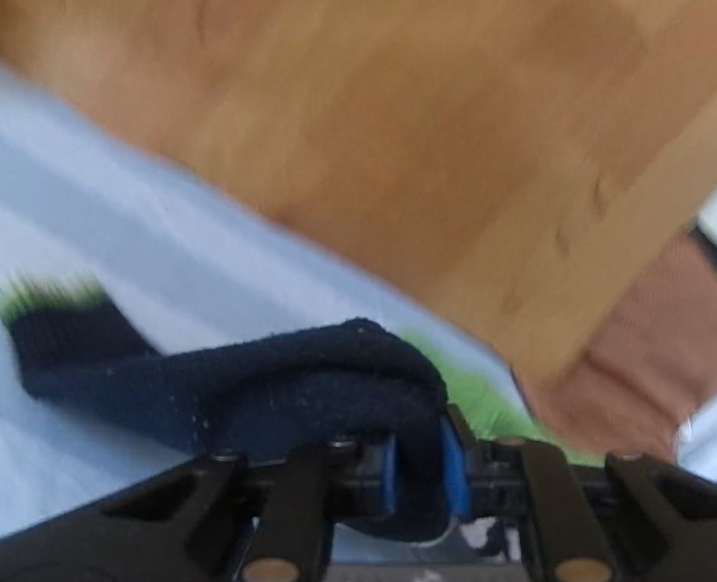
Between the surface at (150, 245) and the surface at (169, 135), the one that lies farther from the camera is the surface at (169, 135).
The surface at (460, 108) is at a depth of 45.4 cm.
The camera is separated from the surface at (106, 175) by 36.2 cm.
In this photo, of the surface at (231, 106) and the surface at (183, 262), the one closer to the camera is the surface at (183, 262).
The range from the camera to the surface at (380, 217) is 50.9 cm.
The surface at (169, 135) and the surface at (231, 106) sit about 6.2 cm from each other.
